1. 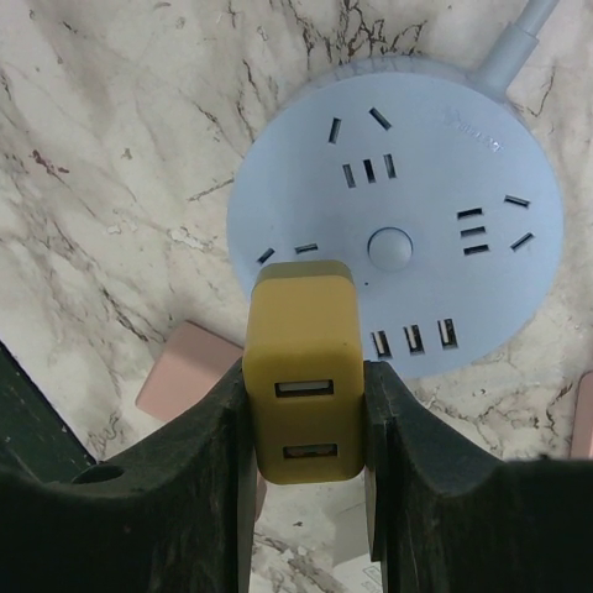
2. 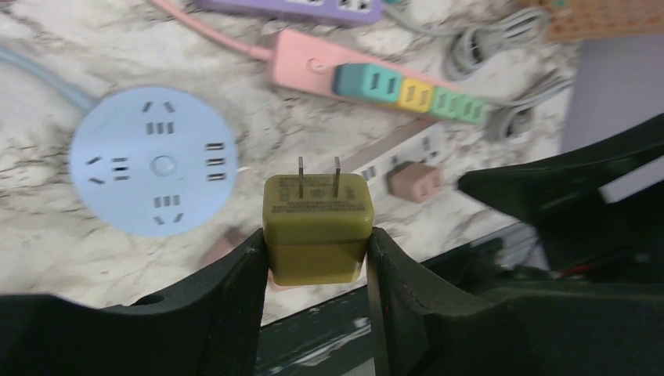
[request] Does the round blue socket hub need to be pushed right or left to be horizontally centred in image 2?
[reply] right
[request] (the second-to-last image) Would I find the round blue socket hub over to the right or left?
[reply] right
